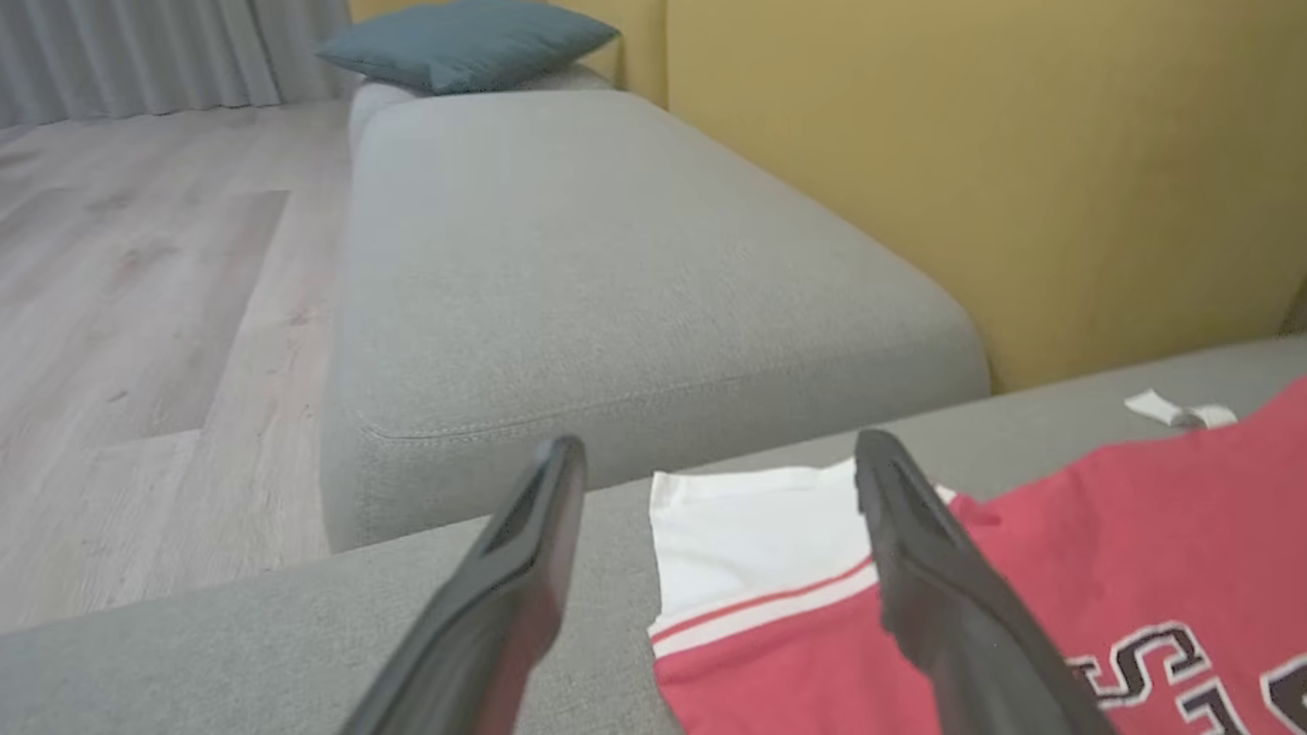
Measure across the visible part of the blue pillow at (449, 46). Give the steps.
Real size ≈ 65.1 cm
Opposite edges: (321, 59), (618, 31)
Size in pixels = sqrt((618 - 321)^2 + (59 - 31)^2) = 298 px
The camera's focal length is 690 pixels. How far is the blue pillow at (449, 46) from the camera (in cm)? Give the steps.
Depth = focal length * real size / size in pixels = 690 * 65.1 / 298 = 150.7 cm
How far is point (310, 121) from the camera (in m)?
2.694
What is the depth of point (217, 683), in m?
0.265
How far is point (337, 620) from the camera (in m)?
0.293
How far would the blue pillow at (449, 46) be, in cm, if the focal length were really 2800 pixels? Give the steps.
Depth = focal length * real size / size in pixels = 2800 * 65.1 / 298 = 611.7 cm
